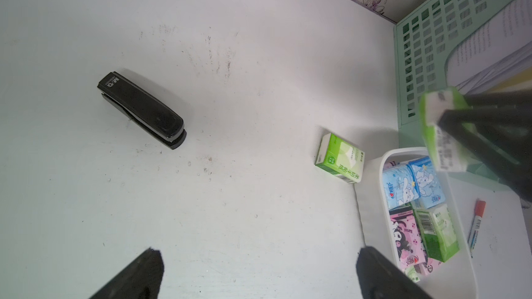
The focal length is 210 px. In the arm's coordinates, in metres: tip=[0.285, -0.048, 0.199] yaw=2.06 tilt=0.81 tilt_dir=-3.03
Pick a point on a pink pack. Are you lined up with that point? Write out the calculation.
Pink pack: pixel (406, 239)
Where the gripper would land if lowered vertically: (206, 221)
Gap right in the image ≈ 0.275 m
Gap up in the image ≈ -0.026 m
Image right, in the arm's axes = (cos(yaw), sin(yaw)) = (cos(2.06), sin(2.06)) = (-0.470, 0.883)
Image up, in the arm's axes = (-sin(yaw), cos(yaw)) = (-0.883, -0.470)
Move = gap right × image right + gap up × image up = 0.275 × (-0.470, 0.883) + (-0.026) × (-0.883, -0.470) = (-0.106, 0.255) m
New position = tip + move = (0.285, -0.048) + (-0.106, 0.255) = (0.179, 0.207) m
Length of the move = √((-0.106)² + 0.255²) = 0.276 m
Lined up (within 0.02 m)? 0.276 ≥ 0.02, so no
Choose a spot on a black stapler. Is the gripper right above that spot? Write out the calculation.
Black stapler: pixel (142, 111)
Where the gripper would land if lowered vertically: (206, 221)
Gap right in the image ≈ -0.084 m
Gap up in the image ≈ 0.115 m
Image right, in the arm's axes = (cos(yaw), sin(yaw)) = (cos(2.06), sin(2.06)) = (-0.470, 0.883)
Image up, in the arm's axes = (-sin(yaw), cos(yaw)) = (-0.883, -0.470)
Move = gap right × image right + gap up × image up = -0.084 × (-0.470, 0.883) + 0.115 × (-0.883, -0.470) = (-0.062, -0.128) m
New position = tip + move = (0.285, -0.048) + (-0.062, -0.128) = (0.223, -0.176) m
Length of the move = √((-0.062)² + (-0.128)²) = 0.142 m
Lined up (within 0.02 m)? 0.142 ≥ 0.02, so no
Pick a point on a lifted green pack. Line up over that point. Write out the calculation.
Lifted green pack: pixel (445, 152)
Where the gripper would land if lowered vertically: (206, 221)
Gap right in the image ≈ 0.194 m
Gap up in the image ≈ 0.064 m
Image right, in the arm's axes = (cos(yaw), sin(yaw)) = (cos(2.06), sin(2.06)) = (-0.470, 0.883)
Image up, in the arm's axes = (-sin(yaw), cos(yaw)) = (-0.883, -0.470)
Move = gap right × image right + gap up × image up = 0.194 × (-0.470, 0.883) + 0.064 × (-0.883, -0.470) = (-0.148, 0.141) m
New position = tip + move = (0.285, -0.048) + (-0.148, 0.141) = (0.137, 0.093) m
Length of the move = √((-0.148)² + 0.141²) = 0.204 m
Lined up before moving (within 0.02 m)? 0.204 ≥ 0.02, so no
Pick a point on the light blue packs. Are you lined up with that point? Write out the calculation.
Light blue packs: pixel (412, 182)
Where the gripper would land if lowered vertically: (206, 221)
Gap right in the image ≈ 0.309 m
Gap up in the image ≈ 0.051 m
Image right, in the arm's axes = (cos(yaw), sin(yaw)) = (cos(2.06), sin(2.06)) = (-0.470, 0.883)
Image up, in the arm's axes = (-sin(yaw), cos(yaw)) = (-0.883, -0.470)
Move = gap right × image right + gap up × image up = 0.309 × (-0.470, 0.883) + 0.051 × (-0.883, -0.470) = (-0.190, 0.249) m
New position = tip + move = (0.285, -0.048) + (-0.190, 0.249) = (0.095, 0.201) m
Length of the move = √((-0.190)² + 0.249²) = 0.313 m
Lined up (within 0.02 m)? 0.313 ≥ 0.02, so no
